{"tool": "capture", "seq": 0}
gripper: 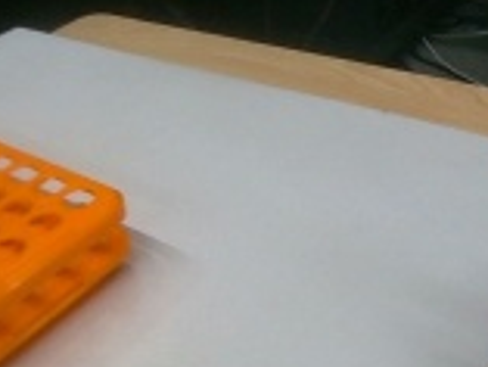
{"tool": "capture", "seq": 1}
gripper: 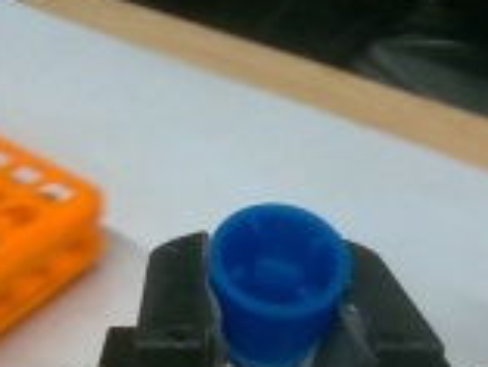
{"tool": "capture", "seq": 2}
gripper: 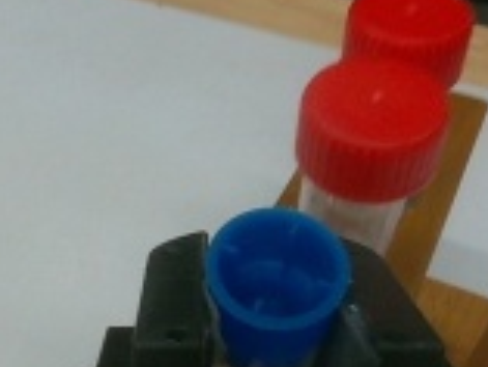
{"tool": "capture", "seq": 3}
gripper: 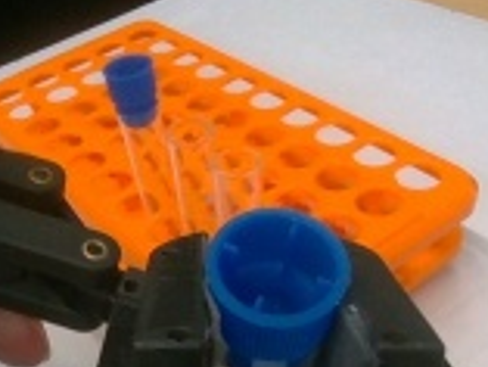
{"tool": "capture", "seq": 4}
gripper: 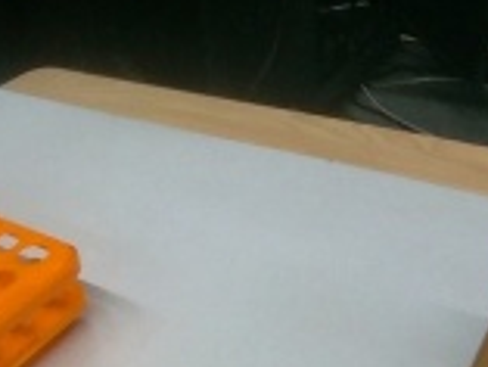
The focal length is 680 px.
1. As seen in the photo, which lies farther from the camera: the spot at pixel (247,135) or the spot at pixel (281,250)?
spot at pixel (247,135)
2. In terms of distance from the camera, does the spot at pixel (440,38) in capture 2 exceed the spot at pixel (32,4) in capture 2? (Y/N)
N.
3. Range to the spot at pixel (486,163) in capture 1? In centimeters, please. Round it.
47
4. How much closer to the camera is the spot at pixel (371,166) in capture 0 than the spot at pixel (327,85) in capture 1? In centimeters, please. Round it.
13
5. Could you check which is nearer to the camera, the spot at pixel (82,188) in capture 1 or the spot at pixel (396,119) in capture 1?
spot at pixel (82,188) in capture 1
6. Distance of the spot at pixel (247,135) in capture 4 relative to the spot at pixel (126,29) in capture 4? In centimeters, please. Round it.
124
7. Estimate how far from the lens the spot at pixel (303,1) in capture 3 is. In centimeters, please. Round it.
54
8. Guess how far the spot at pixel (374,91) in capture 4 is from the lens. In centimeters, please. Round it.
203
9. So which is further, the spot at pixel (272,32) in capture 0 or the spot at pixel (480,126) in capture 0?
spot at pixel (272,32) in capture 0
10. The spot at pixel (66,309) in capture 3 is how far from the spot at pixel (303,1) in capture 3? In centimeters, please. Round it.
45
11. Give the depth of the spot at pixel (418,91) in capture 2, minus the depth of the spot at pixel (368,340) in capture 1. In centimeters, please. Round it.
2
